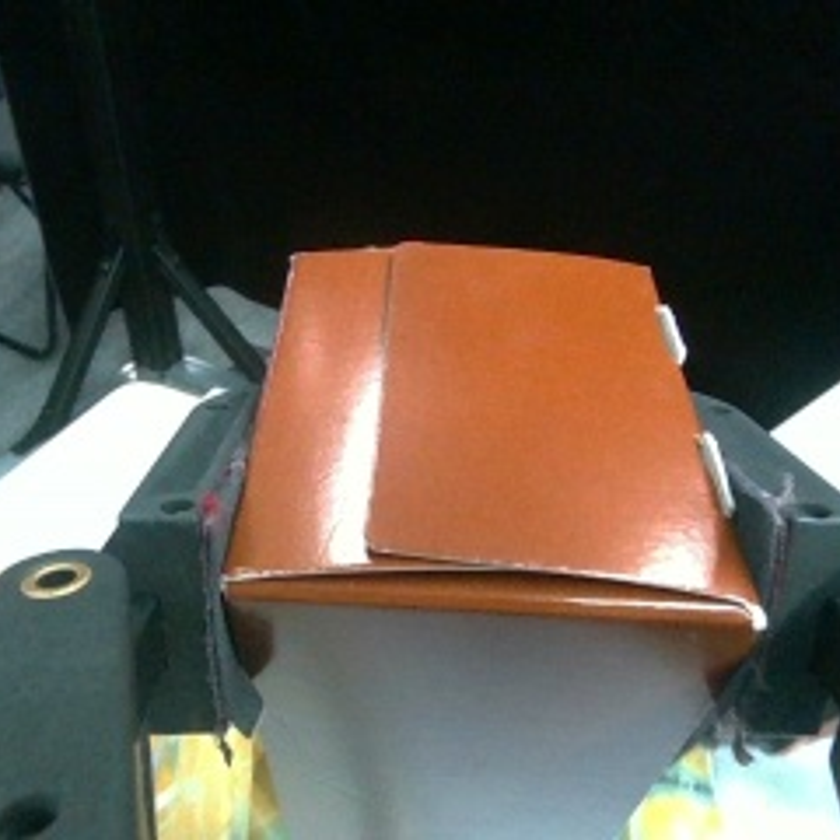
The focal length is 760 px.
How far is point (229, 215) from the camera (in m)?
1.476
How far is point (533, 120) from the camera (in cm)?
109.3
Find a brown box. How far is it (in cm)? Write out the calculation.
Pixel: (495, 600)
Opposite edges: (236, 540), (733, 540)
Size in the image = 733 - 236 = 497 px
Physical size ≈ 5.2 cm
Depth = focal length · physical size / size in the image = 760 · 5.2 / 497 = 8.0 cm
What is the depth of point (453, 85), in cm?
112.0
